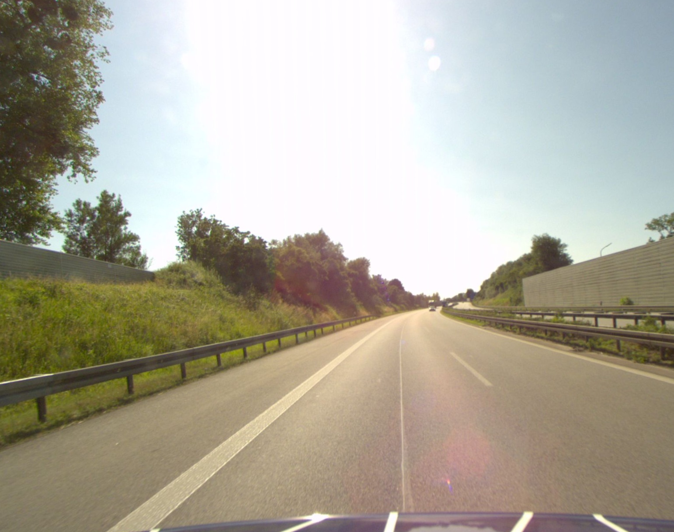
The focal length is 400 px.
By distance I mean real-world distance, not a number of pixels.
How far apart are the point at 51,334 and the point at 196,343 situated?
5653 mm

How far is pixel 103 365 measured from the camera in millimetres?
12706

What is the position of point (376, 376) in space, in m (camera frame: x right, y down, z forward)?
(0.99, 2.72, 9.47)

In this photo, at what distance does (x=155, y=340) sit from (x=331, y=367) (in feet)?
25.2

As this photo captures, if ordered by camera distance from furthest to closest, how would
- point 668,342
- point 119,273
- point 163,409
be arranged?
point 119,273, point 668,342, point 163,409

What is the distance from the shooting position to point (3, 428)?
302 inches

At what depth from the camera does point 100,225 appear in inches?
2081

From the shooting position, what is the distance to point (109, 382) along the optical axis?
24.4ft

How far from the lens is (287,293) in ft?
138

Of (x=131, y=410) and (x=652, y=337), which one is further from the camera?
(x=652, y=337)

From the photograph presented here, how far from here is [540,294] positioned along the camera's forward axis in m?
65.8

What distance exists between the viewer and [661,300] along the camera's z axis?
3111cm

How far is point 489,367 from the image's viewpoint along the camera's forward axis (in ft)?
32.4

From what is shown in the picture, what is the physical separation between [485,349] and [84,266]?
1917 centimetres

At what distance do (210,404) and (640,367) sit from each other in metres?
9.98

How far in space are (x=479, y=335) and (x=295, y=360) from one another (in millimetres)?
11654

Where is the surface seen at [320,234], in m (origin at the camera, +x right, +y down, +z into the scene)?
(-2.62, -5.68, 79.34)

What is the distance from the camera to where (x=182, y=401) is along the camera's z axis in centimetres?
781

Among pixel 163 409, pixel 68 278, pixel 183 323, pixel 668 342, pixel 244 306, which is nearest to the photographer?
pixel 163 409

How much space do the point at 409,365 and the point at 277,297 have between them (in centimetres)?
2544

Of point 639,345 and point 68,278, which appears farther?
point 68,278

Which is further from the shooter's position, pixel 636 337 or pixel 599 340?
pixel 599 340

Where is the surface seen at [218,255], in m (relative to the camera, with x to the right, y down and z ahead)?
(-9.25, -0.66, 34.45)
